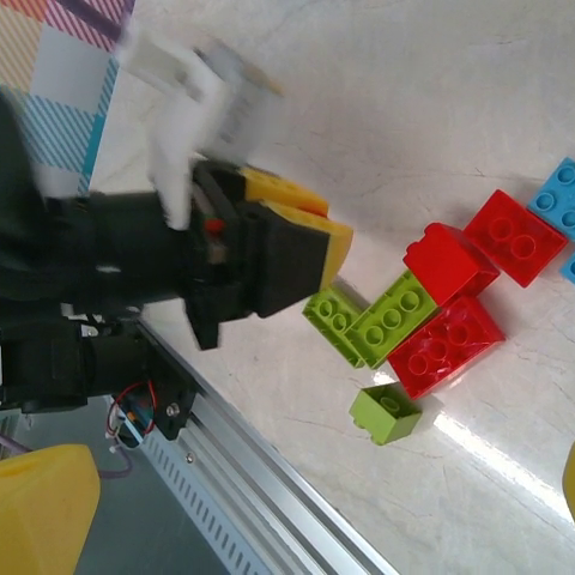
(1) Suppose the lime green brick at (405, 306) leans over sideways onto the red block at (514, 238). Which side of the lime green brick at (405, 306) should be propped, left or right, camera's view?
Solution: Right
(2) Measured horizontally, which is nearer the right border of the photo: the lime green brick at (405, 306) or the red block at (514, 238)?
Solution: The red block
